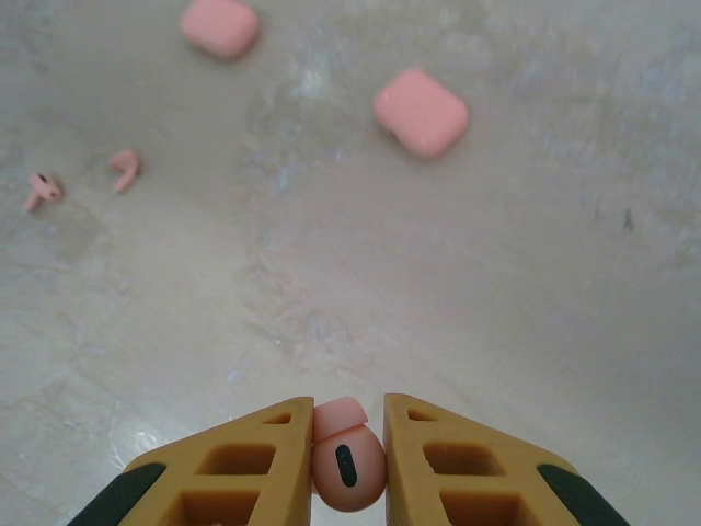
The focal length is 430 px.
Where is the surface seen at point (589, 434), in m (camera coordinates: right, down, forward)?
(0.125, 0.090, 0.220)

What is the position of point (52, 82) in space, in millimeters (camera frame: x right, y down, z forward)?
(-255, -153, 368)

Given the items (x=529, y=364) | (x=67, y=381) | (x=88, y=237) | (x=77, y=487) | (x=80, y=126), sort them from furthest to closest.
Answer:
1. (x=80, y=126)
2. (x=88, y=237)
3. (x=67, y=381)
4. (x=77, y=487)
5. (x=529, y=364)

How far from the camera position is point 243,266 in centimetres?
28.4

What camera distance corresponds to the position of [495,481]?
0.060m

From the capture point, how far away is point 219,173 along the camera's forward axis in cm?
30.9

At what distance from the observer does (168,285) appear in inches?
11.41

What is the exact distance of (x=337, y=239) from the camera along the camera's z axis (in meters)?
0.278

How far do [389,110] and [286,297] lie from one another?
0.137 metres

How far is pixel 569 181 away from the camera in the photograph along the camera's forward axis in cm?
26.2

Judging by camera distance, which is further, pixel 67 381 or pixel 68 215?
pixel 68 215

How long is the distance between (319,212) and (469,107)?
0.123m

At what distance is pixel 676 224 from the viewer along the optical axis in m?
0.244

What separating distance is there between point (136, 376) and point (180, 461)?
241 millimetres

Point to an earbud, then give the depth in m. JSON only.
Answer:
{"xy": [347, 461], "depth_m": 0.081}

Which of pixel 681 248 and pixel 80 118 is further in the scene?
pixel 80 118

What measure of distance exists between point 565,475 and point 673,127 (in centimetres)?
28.3

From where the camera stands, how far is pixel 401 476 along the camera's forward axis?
0.063 m
